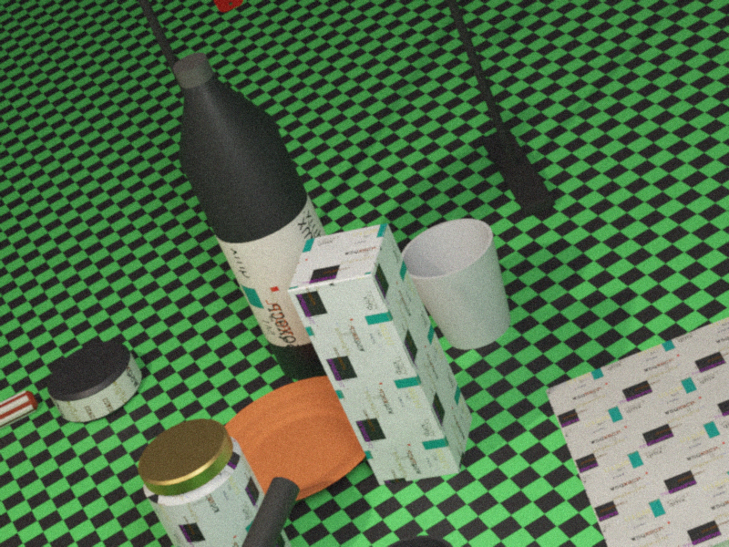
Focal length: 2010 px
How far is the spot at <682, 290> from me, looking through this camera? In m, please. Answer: 1.70 m
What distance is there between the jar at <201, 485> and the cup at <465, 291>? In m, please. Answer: 0.32 m
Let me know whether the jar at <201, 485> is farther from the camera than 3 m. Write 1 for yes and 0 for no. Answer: 0
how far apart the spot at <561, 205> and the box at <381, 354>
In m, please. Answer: 0.39 m
